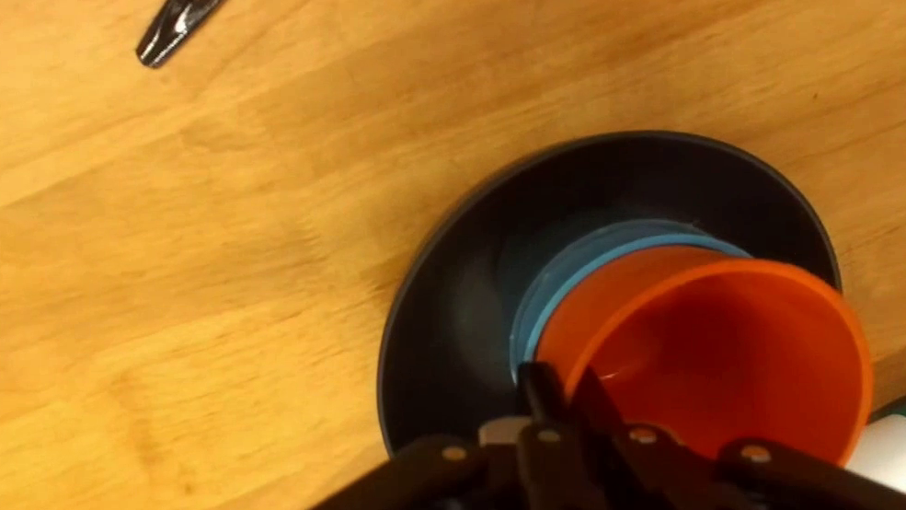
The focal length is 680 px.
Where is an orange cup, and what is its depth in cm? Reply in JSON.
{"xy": [716, 337], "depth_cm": 21.7}
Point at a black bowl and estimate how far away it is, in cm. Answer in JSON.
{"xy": [670, 176], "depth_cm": 23.3}
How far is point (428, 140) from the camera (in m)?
0.260
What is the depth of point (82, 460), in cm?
29.4
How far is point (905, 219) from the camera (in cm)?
30.6
